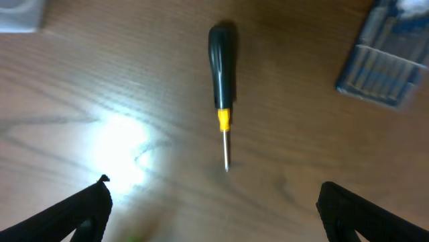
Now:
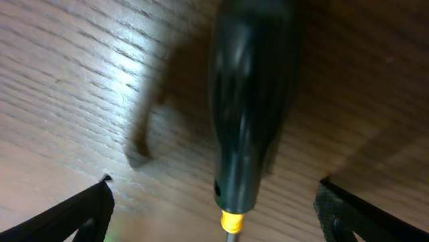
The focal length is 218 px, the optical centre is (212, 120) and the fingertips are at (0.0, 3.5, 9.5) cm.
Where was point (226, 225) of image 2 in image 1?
[221, 125]
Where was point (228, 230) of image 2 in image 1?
[222, 129]
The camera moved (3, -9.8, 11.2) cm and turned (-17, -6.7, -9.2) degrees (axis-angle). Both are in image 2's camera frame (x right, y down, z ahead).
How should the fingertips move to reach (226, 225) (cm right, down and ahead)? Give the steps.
Same point in image 1: (221, 125)
Lens distortion: small
Without the rotation = (221, 125) rotated by (17, 6.7, 9.2) degrees = (252, 62)
Parallax in y = 62 - 225 = -163 px
Pixels from centre = 62 - 120 = -58 px
Depth = (focal length * move down - pixels from centre * move ahead) / parallax = (218 * (-9.8) - (-58) * 11.2) / (-163) = (-2136.4 - (-649.6)) / (-163) = -1486.8 / (-163) = 9.1 cm
Right of the camera = (x - centre x) * depth / focal length = (226 - 212) * 9.1 / 218 = 0.6 cm
Down from the camera = (y - centre y) * depth / focal length = (225 - 120) * 9.1 / 218 = 4.4 cm
Offset = (right, down, depth) - fingertips = (0.6, 4.4, 9.1) - (0.0, 3.5, 9.5) = (0.6, 0.9, -0.4) cm
Would closing now pinch that exact spot? yes
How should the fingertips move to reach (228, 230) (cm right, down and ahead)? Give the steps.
Same point in image 1: (222, 129)
Lens distortion: small
Without the rotation = (222, 129) rotated by (17, 6.7, 9.2) degrees = (252, 67)
Parallax in y = 67 - 230 = -163 px
Pixels from centre = 67 - 120 = -53 px
Depth = (focal length * move down - pixels from centre * move ahead) / parallax = (218 * (-9.8) - (-53) * 11.2) / (-163) = (-2136.4 - (-593.6)) / (-163) = -1542.8 / (-163) = 9.5 cm
Right of the camera = (x - centre x) * depth / focal length = (228 - 212) * 9.5 / 218 = 0.7 cm
Down from the camera = (y - centre y) * depth / focal length = (230 - 120) * 9.5 / 218 = 4.8 cm
Offset = (right, down, depth) - fingertips = (0.7, 4.8, 9.5) - (0.0, 3.5, 9.5) = (0.7, 1.3, 0.0) cm
Would closing now pinch that exact spot? maybe
